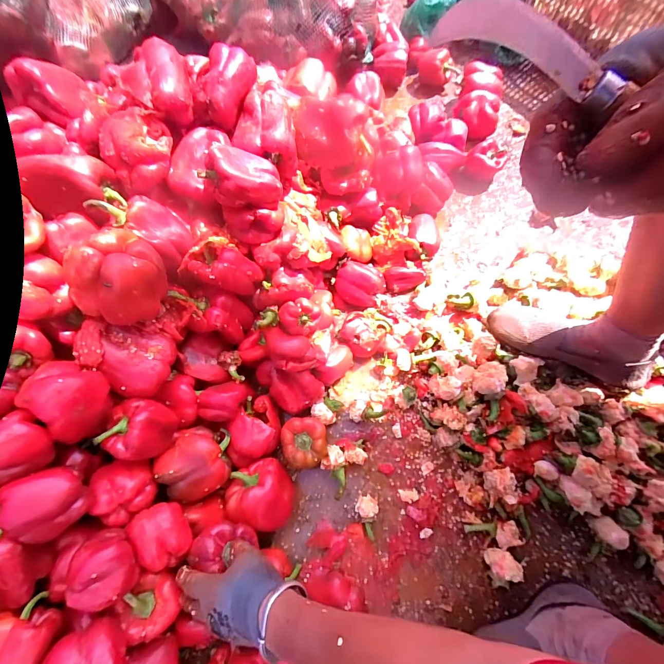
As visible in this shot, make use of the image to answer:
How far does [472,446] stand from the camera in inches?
20.82

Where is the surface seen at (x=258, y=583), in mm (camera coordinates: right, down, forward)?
(-72, 247, 327)

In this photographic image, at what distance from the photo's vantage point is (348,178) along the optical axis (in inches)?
24.61

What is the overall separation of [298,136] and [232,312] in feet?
1.085

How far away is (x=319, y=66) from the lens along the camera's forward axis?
0.824m

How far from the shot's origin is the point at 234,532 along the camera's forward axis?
0.449 meters

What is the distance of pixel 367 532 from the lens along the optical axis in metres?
0.517

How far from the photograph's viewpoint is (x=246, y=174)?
1.511ft

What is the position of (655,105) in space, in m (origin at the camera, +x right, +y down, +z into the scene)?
(0.147, -0.103, 0.151)

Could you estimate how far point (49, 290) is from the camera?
418 mm

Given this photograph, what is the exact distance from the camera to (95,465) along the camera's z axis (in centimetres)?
44.1

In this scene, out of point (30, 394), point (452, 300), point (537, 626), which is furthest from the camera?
point (452, 300)

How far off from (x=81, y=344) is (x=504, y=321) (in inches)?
25.51

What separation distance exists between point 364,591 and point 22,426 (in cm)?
49.6

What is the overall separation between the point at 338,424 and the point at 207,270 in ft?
1.117

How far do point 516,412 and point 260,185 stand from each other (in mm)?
525

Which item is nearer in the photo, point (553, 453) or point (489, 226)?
point (553, 453)

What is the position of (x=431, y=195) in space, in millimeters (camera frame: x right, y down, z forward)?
(214, -292, 710)

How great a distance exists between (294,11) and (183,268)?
2.435ft

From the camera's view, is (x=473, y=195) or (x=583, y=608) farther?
(x=473, y=195)

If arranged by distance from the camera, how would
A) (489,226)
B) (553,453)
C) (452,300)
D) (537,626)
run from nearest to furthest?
1. (537,626)
2. (553,453)
3. (452,300)
4. (489,226)

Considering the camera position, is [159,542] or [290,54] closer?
[159,542]

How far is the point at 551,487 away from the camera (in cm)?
50.3
